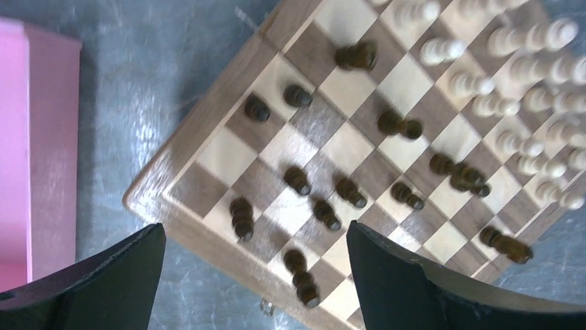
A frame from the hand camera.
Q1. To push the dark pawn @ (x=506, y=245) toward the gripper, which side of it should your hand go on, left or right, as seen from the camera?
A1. right

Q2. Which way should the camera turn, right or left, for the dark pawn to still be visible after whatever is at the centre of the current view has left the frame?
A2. right

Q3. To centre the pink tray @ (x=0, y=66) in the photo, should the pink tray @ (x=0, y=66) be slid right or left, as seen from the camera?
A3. right

